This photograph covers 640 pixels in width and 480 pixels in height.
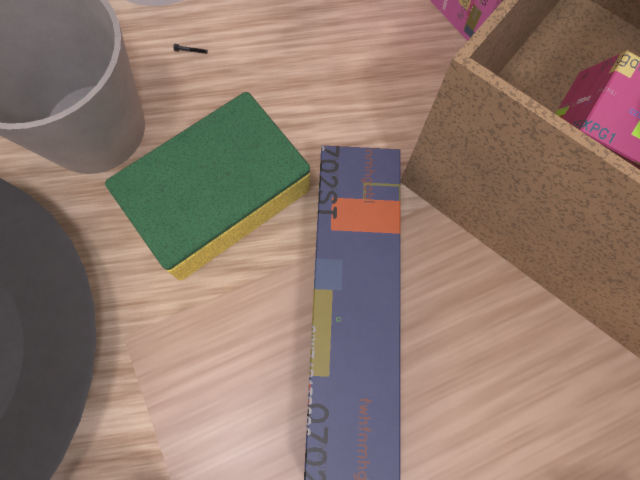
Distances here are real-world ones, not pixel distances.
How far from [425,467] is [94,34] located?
0.982 ft

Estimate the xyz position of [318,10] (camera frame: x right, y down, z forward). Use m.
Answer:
(-0.001, -0.160, 0.344)

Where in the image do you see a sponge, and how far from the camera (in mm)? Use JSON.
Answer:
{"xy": [210, 185], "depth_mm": 270}

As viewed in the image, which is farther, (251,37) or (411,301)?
(251,37)

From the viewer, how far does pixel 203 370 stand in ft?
0.896

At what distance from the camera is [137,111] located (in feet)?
0.953

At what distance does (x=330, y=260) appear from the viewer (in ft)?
0.829

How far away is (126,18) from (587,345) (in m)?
0.360

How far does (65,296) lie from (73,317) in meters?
0.013

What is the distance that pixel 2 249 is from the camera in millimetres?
282

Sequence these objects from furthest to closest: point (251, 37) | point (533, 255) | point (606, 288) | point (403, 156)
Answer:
1. point (251, 37)
2. point (403, 156)
3. point (533, 255)
4. point (606, 288)

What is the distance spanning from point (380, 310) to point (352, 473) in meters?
0.076

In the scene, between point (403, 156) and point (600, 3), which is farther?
point (600, 3)

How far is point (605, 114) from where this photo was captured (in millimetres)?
217

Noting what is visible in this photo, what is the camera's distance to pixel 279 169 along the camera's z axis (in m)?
0.273

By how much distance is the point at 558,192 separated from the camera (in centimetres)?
21.3

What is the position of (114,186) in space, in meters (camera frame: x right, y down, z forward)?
(-0.112, -0.029, 0.269)

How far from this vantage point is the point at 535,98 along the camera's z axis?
0.323 m
